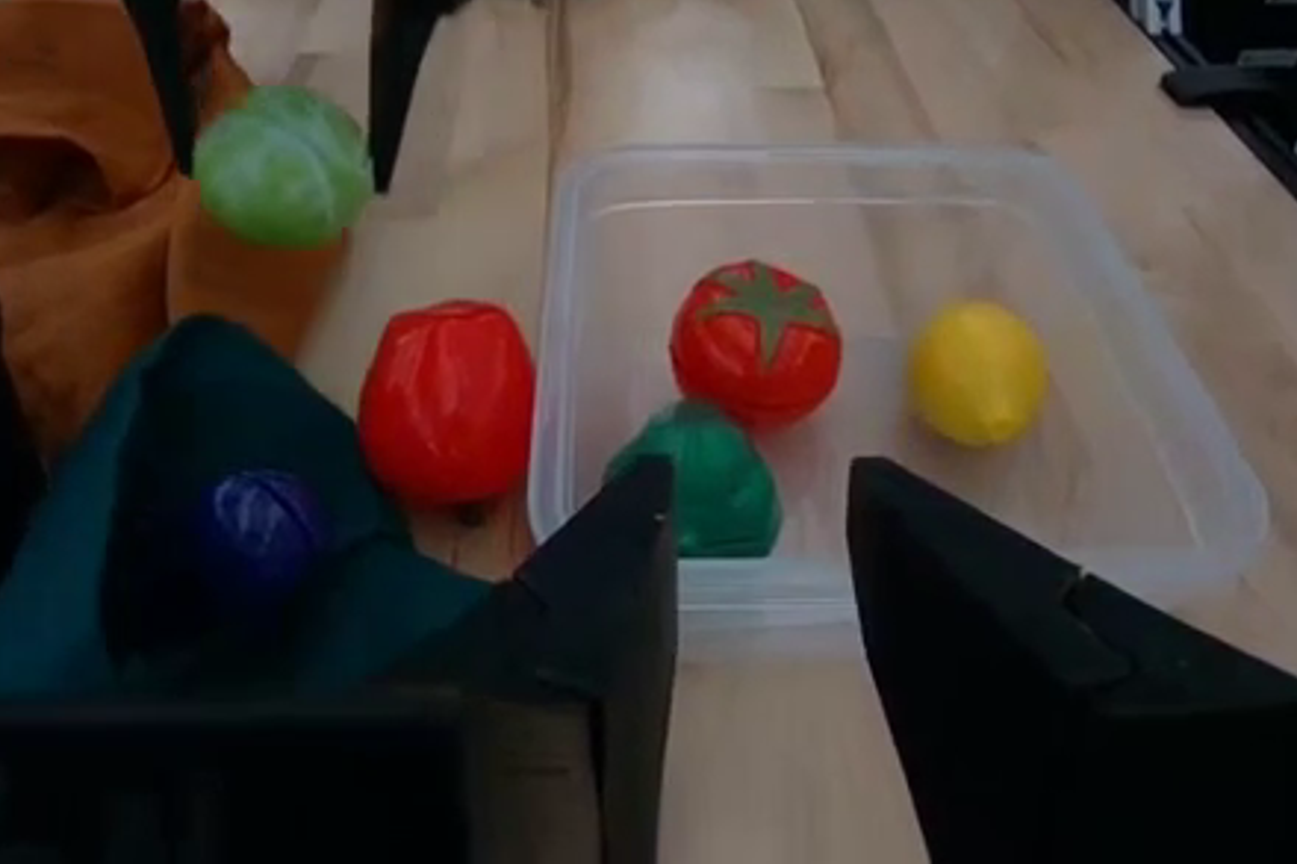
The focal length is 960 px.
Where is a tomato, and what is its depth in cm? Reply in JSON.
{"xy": [756, 340], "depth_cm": 28.2}
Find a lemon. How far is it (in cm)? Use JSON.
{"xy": [977, 370], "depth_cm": 28.9}
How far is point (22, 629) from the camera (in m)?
0.19
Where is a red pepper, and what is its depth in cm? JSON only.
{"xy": [446, 402], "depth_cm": 26.8}
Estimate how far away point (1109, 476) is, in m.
0.31
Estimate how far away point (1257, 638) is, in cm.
26.7
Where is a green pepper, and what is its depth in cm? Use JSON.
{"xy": [703, 479], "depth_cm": 25.0}
